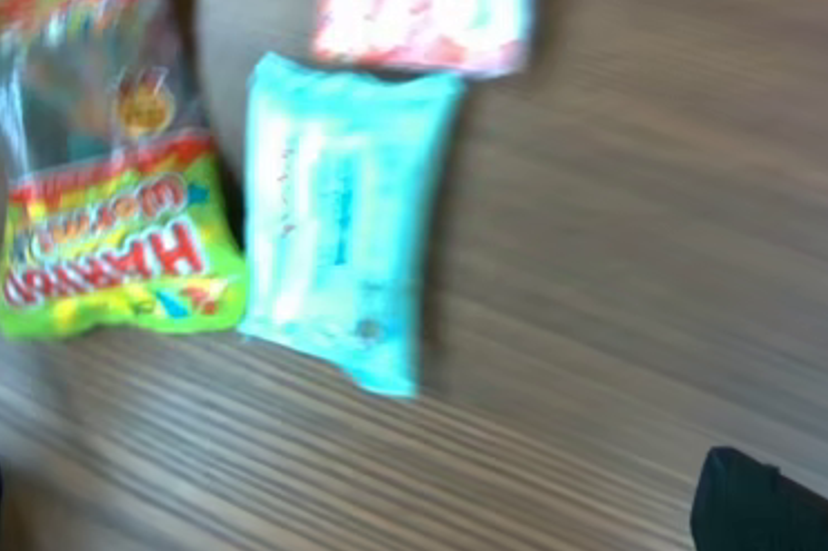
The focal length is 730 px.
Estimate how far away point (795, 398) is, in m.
0.274
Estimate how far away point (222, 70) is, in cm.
31.8
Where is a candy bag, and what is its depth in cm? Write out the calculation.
Location: (349, 130)
Endpoints: (314, 356), (359, 74)
Size in the image = √((359 − 314)² + (356 − 74)²) = 286 px
True size ≈ 11.2 cm
Depth = focal length × true size ÷ size in the image = 730 × 11.2 ÷ 286 = 28.6 cm
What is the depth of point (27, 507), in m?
0.393
